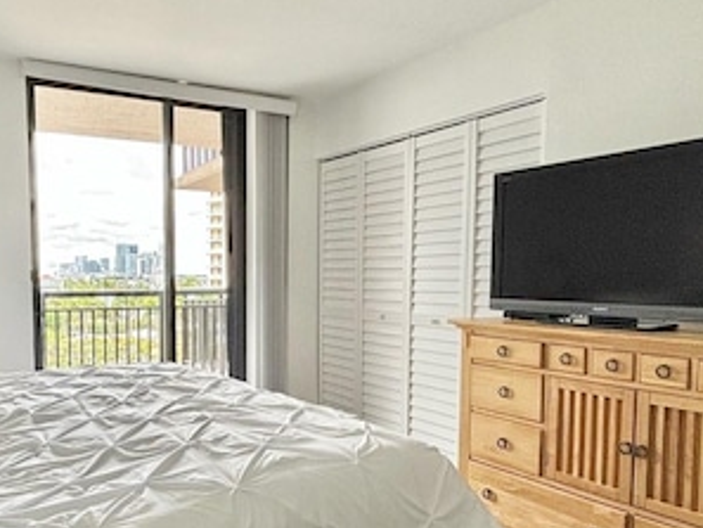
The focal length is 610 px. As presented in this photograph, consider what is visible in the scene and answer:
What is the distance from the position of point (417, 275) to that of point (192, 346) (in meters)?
1.84

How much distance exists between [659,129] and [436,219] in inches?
49.0

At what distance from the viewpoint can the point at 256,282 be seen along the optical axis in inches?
177

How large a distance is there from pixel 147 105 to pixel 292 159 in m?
1.12

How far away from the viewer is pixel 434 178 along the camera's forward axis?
387 cm

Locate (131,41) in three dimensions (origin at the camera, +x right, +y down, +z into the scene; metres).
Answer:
(-1.21, -1.19, 3.25)

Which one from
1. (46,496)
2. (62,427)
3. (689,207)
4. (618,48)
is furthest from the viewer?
(618,48)

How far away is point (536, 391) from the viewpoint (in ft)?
8.61

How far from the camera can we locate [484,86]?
3.56m

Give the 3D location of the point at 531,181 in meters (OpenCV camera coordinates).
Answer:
(0.73, -0.34, 2.92)

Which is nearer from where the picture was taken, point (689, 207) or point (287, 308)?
point (689, 207)

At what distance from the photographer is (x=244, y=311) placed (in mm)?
4568

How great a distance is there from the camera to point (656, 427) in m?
2.30

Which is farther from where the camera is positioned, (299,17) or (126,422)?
(299,17)

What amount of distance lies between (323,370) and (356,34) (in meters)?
2.39

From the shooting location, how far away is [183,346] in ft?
14.9

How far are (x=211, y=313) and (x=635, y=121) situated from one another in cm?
295

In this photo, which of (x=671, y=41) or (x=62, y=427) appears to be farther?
(x=671, y=41)

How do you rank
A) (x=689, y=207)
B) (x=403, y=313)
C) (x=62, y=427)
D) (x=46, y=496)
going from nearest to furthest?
(x=46, y=496) → (x=62, y=427) → (x=689, y=207) → (x=403, y=313)

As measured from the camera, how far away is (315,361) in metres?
4.74

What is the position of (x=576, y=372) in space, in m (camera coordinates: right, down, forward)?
(0.81, 0.43, 2.51)

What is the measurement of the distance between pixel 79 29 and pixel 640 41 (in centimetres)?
258

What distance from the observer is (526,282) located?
2902mm
